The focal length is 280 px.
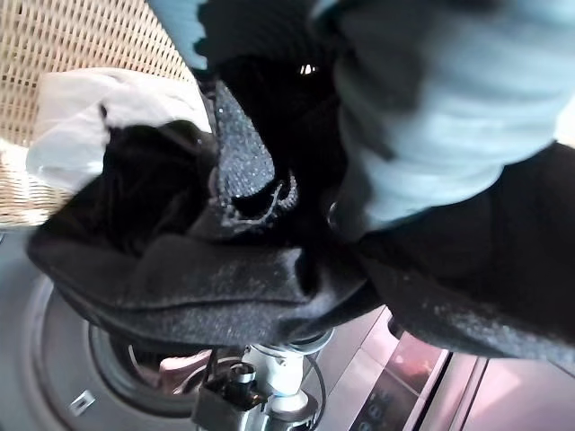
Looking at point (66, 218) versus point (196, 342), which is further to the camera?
point (66, 218)

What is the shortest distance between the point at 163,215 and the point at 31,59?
0.269 m

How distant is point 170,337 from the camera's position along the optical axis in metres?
0.089

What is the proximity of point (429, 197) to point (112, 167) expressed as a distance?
0.123 meters

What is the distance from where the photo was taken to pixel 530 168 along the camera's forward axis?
7.3 cm

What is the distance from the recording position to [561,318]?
71 millimetres

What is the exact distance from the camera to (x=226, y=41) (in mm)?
74

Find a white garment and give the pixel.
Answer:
(91,112)

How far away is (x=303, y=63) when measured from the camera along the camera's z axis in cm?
7.9

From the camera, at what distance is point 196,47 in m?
0.075

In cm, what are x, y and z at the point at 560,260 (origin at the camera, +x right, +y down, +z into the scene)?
(6.6, 0.7, 6.9)

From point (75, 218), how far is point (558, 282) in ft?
0.545

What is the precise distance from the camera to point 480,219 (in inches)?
3.03

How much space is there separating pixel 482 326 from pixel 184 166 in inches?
4.61

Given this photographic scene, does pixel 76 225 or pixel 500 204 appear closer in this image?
pixel 500 204

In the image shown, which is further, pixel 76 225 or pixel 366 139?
pixel 76 225

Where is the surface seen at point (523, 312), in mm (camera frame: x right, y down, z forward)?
(55, 19, 68)

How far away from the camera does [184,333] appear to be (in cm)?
8.8
